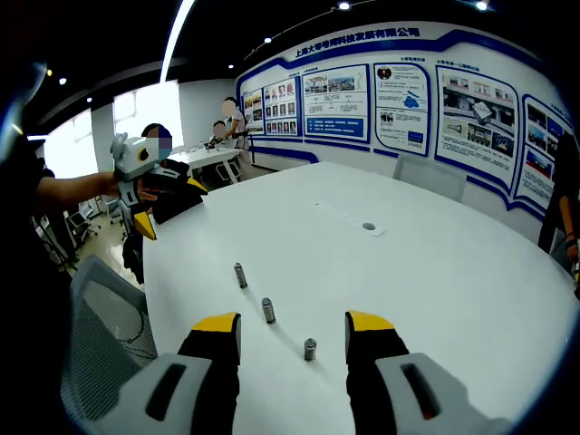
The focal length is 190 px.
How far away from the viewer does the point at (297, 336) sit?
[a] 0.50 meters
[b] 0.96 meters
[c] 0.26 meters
[c]
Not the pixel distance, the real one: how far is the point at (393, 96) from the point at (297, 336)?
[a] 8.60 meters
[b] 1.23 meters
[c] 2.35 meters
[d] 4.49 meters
[c]
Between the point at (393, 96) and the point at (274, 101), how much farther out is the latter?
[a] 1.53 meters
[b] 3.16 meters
[a]
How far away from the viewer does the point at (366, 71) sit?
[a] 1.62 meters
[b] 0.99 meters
[a]
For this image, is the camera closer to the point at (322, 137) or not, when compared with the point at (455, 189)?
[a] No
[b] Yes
[a]
